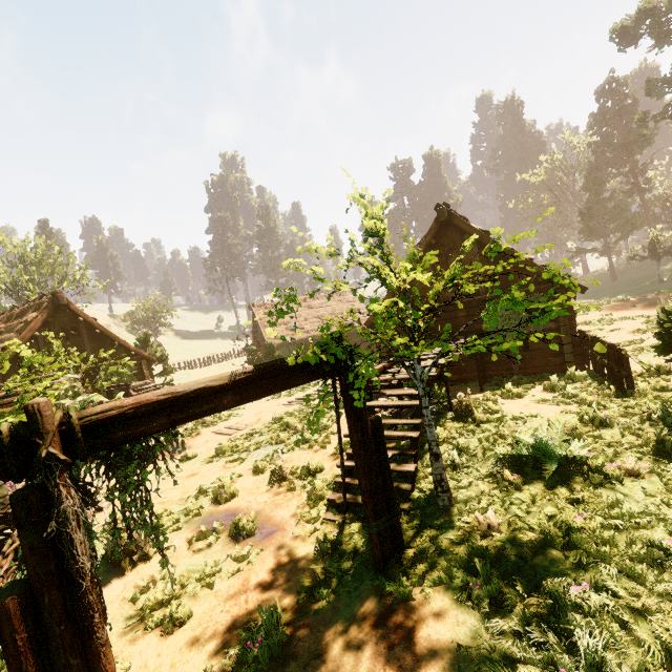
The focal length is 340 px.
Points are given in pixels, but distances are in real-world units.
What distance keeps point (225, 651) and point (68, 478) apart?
11.1ft

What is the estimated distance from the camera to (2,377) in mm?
16141

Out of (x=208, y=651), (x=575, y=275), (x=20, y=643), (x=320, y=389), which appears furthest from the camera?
(x=575, y=275)

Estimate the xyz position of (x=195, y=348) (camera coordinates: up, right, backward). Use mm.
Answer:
(-2291, -26596, -63750)

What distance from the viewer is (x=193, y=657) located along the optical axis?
4434mm

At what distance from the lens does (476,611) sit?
3932 millimetres

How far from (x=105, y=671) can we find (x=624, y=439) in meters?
8.46

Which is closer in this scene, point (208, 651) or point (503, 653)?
point (503, 653)

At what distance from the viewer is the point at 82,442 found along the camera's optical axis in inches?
119

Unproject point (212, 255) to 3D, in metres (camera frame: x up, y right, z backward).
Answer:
(18.87, -28.98, -78.94)

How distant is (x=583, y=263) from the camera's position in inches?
2213

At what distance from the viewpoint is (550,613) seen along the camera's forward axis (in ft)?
11.9

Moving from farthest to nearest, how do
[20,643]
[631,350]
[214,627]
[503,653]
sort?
[631,350], [214,627], [503,653], [20,643]

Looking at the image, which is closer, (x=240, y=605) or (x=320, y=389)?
(x=240, y=605)

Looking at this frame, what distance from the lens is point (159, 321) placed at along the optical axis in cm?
5625

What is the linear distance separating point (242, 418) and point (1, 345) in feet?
40.3

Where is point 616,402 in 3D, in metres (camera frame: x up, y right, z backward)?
(-1.63, 6.86, -8.20)

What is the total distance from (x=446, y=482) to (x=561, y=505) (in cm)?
166

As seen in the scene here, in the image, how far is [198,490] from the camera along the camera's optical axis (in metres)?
9.00

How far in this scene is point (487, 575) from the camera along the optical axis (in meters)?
4.14

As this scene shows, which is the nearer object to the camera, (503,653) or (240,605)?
(503,653)

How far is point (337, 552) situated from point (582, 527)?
3.67 meters

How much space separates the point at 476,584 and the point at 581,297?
47.3 metres
